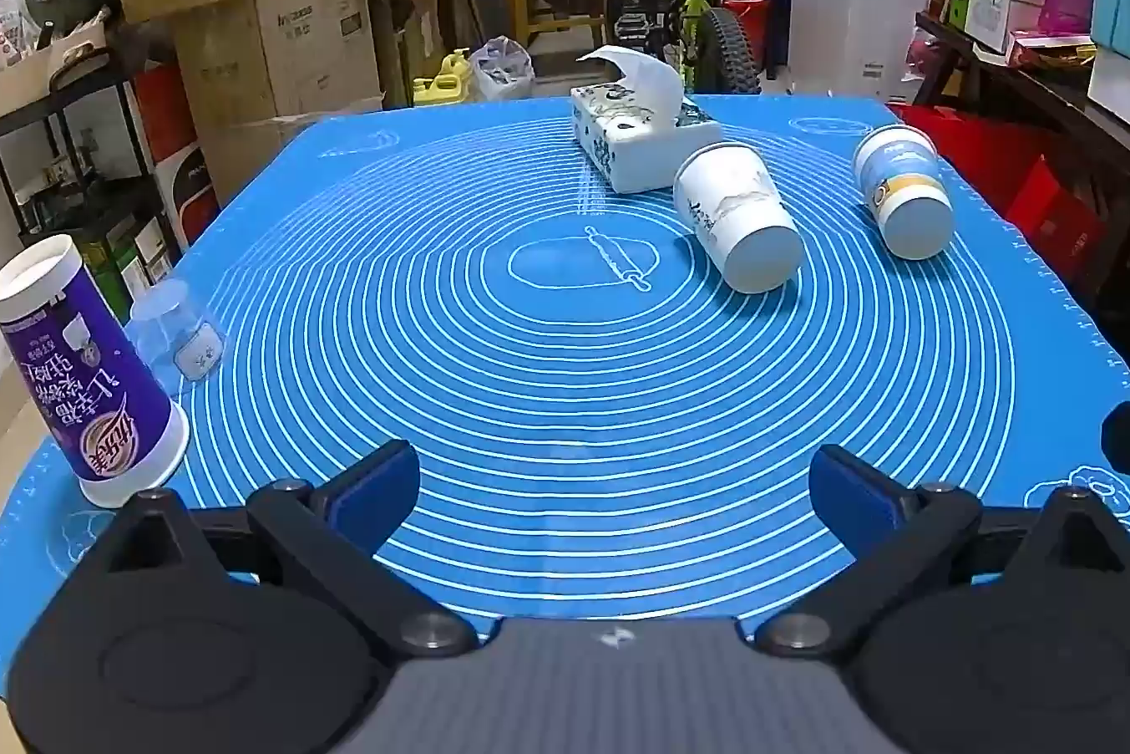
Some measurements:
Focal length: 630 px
If the robot exchanged the positions of the white paper cup at pixel column 735, row 220 and the purple cup at pixel column 87, row 368, would the white paper cup at pixel column 735, row 220 appear on the right or left of the purple cup at pixel column 87, row 368?
(1) left
(2) right
=> 1
Once the picture is rotated 180 degrees, which would have the larger top-origin y pixel value, the purple cup at pixel column 87, row 368 or the white paper cup at pixel column 735, row 220?
(1) the white paper cup
(2) the purple cup
=> 1
If this were one lens of a stereo pair, which would show the larger disparity between left and right images: the blue-and-white cup at pixel column 904, row 191 or the purple cup at pixel column 87, row 368?
(1) the blue-and-white cup
(2) the purple cup
=> 2
To push the purple cup at pixel column 87, row 368 off the nearer of the photo's left and right edges, which side of it do I poke, right or left?
(1) right
(2) left
=> 1
